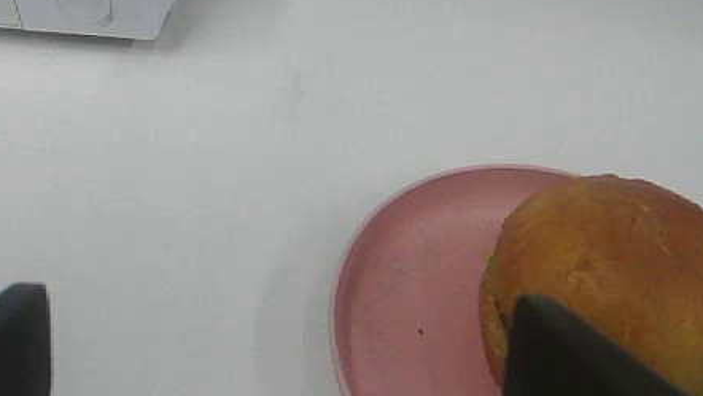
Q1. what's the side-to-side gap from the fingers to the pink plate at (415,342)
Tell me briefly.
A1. 6.7 centimetres right.

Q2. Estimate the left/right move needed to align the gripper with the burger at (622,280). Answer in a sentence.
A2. I'd say 12.8 centimetres right.

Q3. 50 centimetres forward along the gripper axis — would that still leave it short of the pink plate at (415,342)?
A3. No.

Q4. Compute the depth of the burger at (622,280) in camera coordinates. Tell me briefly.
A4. 29.9 centimetres.

